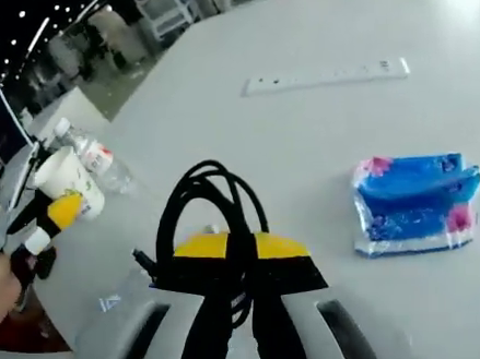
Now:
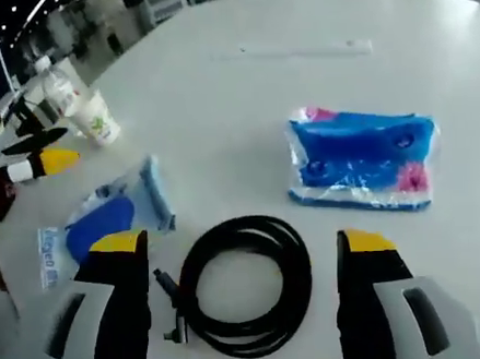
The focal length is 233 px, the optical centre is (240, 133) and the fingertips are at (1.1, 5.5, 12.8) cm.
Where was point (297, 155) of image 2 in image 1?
[365, 218]
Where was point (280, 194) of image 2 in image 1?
[346, 250]
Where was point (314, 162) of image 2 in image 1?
[377, 217]
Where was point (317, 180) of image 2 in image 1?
[382, 235]
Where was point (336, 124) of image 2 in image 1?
[394, 178]
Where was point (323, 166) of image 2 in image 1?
[384, 220]
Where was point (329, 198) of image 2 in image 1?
[391, 249]
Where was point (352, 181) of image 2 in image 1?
[409, 231]
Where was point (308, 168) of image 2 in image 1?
[373, 225]
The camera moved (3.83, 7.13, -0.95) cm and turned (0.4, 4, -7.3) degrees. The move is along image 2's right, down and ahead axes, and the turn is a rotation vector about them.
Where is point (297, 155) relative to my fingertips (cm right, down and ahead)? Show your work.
Match in image 1: (365, 218)
Lens distortion: too large to triangulate
Depth ≈ 19.3 cm
Right of the camera ≈ 4.9 cm
Down from the camera ≈ 1.9 cm
From the fingertips = (right, down, depth) - fingertips = (4.9, 1.9, 19.3) - (1.1, 5.5, 12.8) = (3.8, -3.6, 6.5) cm
Between the fingers? no
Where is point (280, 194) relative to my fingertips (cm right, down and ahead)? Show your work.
Match in image 1: (346, 250)
Lens distortion: too large to triangulate
Depth ≈ 19.9 cm
Right of the camera ≈ 3.5 cm
Down from the camera ≈ 5.5 cm
From the fingertips = (right, down, depth) - fingertips = (3.5, 5.5, 19.9) - (1.1, 5.5, 12.8) = (2.4, 0.0, 7.1) cm
Between the fingers? no
